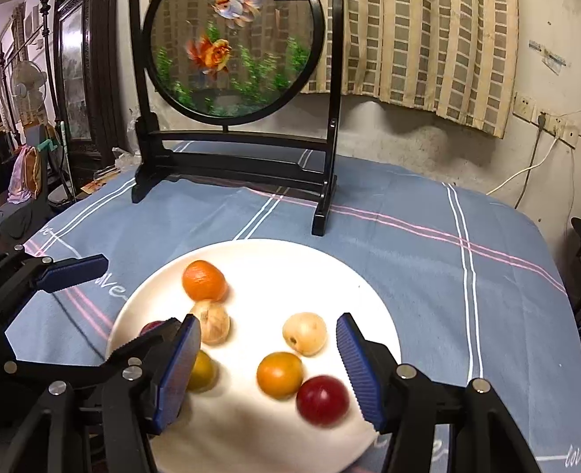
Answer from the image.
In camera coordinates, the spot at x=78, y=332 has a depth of 220mm.
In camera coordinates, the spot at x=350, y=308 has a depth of 252mm.
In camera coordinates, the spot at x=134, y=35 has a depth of 313mm.
